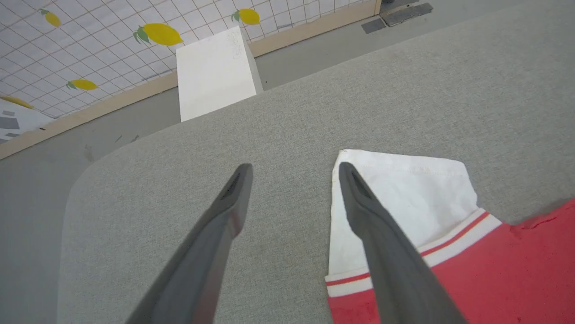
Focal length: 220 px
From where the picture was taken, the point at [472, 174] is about 203 mm away.
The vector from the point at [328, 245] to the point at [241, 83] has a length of 508 mm.
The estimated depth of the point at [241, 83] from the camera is 602 mm.
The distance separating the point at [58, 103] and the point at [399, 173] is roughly 1104 mm.
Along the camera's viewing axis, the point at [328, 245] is 210 mm out.
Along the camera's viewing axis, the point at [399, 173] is 216 mm out.
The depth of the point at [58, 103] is 765 mm.
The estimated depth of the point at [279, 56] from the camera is 815 mm.
